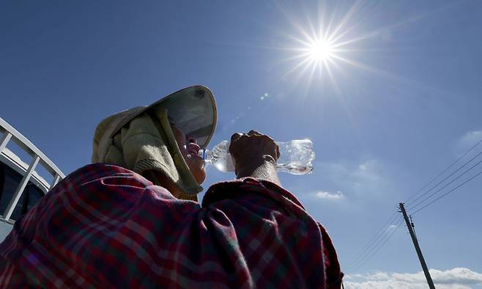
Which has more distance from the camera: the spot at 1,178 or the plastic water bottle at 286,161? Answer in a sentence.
Comparing the plastic water bottle at 286,161 with the spot at 1,178, the object at greater depth is the plastic water bottle at 286,161.
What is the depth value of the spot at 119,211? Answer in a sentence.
From the viewpoint of this photo, the spot at 119,211 is 156 millimeters away.
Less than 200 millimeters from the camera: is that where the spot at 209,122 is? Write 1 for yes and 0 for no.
0
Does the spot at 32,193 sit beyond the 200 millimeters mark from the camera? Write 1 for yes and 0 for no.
1
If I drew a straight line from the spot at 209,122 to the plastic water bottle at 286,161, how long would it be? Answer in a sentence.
From the spot at 209,122 to the plastic water bottle at 286,161 it is 318 millimeters.
